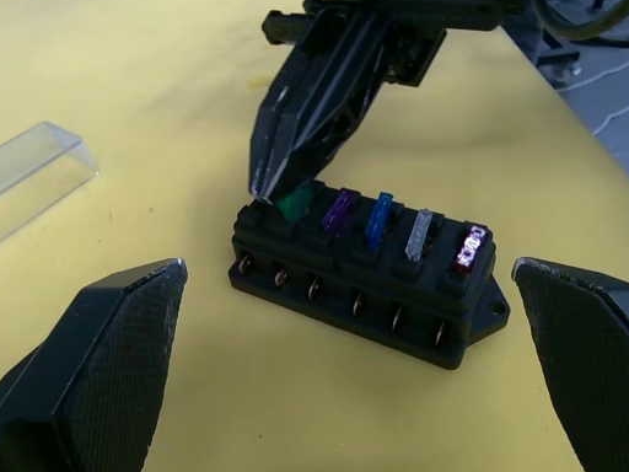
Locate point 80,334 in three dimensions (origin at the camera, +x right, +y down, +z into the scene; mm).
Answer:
(-32, 14, 66)

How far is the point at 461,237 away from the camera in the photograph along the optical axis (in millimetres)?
164

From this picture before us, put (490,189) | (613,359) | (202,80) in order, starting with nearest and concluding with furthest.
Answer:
(613,359) → (490,189) → (202,80)

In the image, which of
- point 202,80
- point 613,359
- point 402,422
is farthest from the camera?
point 202,80

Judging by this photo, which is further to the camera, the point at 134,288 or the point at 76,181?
the point at 76,181

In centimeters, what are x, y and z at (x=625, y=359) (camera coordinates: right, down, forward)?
(4.4, 1.7, 6.9)

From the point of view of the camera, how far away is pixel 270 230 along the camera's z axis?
0.572ft

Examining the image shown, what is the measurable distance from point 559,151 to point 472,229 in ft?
0.351

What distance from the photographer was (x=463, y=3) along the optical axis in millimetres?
150

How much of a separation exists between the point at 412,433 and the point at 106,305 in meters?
0.112

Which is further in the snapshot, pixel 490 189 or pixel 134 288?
pixel 490 189

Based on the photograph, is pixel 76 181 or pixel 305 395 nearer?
pixel 305 395

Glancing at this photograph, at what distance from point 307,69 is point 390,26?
32 mm

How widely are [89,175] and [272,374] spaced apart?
15.8 cm

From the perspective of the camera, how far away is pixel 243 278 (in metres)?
0.186

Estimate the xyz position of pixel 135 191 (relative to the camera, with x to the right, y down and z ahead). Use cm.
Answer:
(-9.1, -2.3, 24.4)

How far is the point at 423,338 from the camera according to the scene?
0.528 ft

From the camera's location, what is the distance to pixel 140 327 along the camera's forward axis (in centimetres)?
7.9

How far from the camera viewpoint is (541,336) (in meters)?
0.096

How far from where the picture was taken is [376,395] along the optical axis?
6.33 inches

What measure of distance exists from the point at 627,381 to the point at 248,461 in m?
0.111

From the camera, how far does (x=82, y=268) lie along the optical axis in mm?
213

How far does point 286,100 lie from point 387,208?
5.0cm
